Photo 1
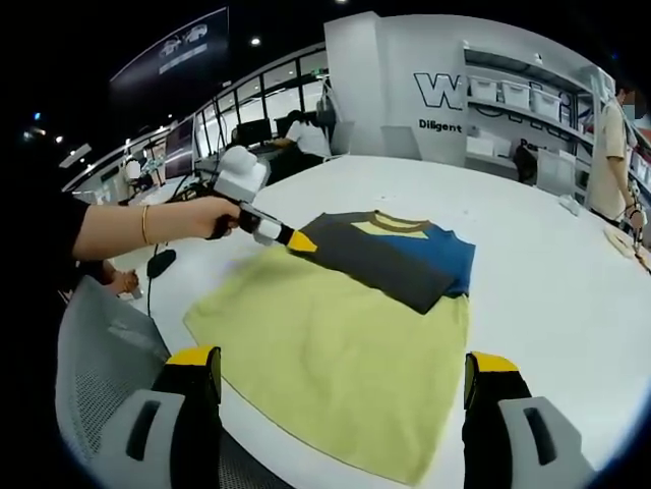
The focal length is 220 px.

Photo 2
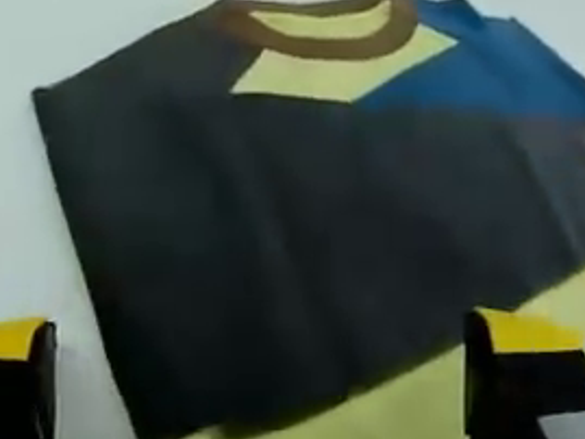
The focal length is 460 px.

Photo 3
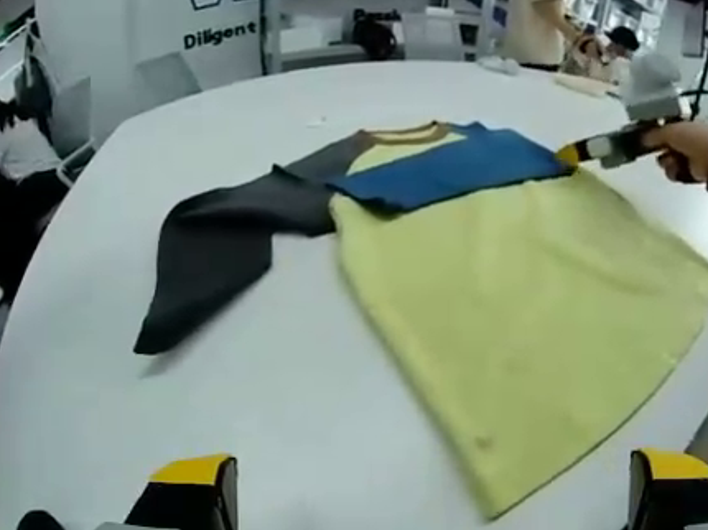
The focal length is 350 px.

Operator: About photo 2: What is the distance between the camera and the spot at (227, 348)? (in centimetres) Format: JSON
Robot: {"answer_cm": 13}
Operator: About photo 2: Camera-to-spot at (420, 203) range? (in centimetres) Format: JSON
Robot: {"answer_cm": 18}
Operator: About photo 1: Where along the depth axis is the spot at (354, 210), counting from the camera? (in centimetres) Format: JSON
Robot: {"answer_cm": 52}
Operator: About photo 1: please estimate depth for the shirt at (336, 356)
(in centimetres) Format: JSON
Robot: {"answer_cm": 22}
